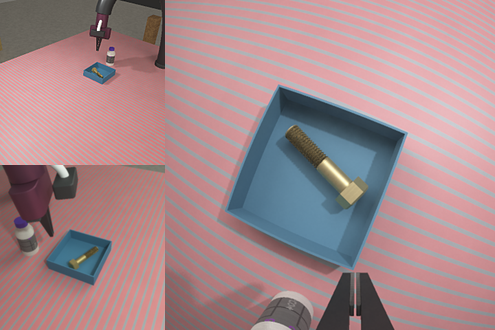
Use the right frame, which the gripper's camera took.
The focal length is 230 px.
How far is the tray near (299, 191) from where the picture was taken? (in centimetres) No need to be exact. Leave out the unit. 21
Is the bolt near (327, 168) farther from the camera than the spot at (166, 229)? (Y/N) N
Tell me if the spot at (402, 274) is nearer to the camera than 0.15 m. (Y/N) N
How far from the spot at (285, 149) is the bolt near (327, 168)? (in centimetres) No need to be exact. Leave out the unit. 5
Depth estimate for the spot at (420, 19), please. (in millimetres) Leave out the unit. 222
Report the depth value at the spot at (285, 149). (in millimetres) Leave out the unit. 214
